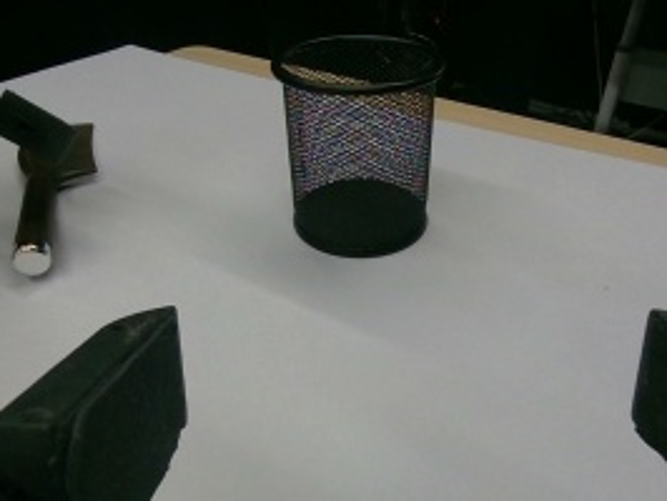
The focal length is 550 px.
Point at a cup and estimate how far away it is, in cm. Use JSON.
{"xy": [382, 159], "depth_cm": 27.7}
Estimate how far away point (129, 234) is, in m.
0.33
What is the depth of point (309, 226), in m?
0.32
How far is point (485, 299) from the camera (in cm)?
28.6
